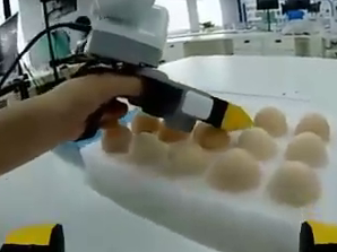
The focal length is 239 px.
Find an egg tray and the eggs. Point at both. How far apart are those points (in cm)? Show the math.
Egg tray: at (189, 202), depth ≈ 19.1 cm
Eggs: at (234, 170), depth ≈ 19.0 cm
Gap across the image ≈ 4.7 cm
Depth gap = 19.1 − 19.0 = 0.1 cm
Distance = √(gap across the image² + depth gap²) = √(4.7² + 0.1²) = 4.7 cm
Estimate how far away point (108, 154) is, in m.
0.275
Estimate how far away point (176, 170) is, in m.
0.220
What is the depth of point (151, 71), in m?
0.208
